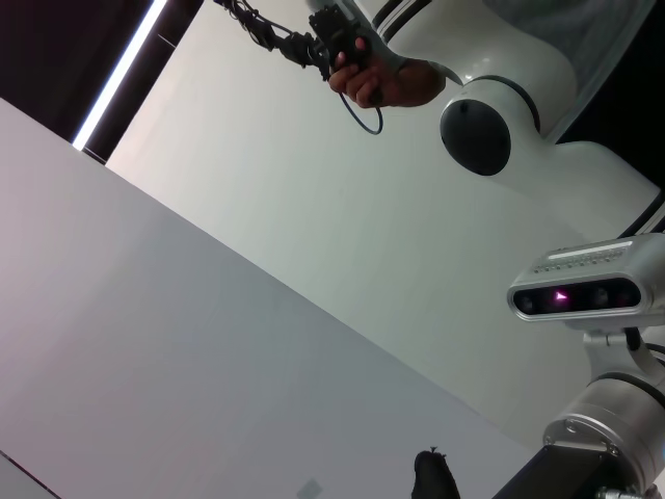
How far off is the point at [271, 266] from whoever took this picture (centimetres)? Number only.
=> 247.9
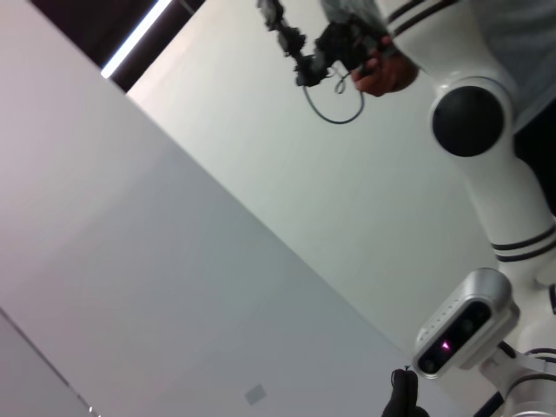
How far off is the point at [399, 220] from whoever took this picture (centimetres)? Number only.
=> 217.1
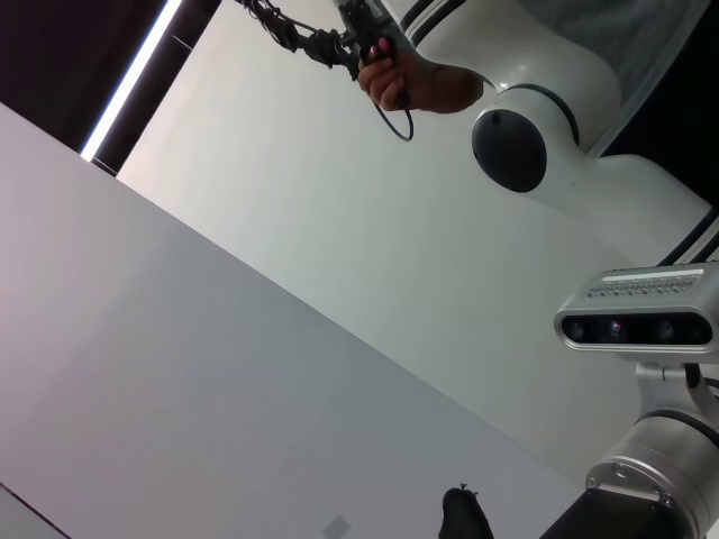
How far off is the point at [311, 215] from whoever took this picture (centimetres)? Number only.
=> 247.4
